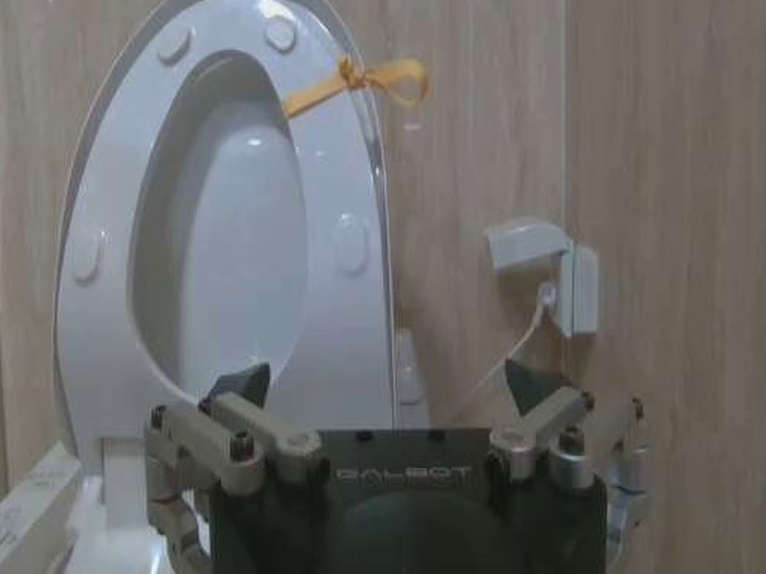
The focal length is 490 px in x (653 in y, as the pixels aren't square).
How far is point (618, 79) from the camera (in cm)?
62.3
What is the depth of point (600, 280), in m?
0.69
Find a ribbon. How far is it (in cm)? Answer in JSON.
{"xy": [297, 102], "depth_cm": 54.9}
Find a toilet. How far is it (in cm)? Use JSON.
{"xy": [223, 233], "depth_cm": 60.8}
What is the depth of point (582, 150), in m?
0.76
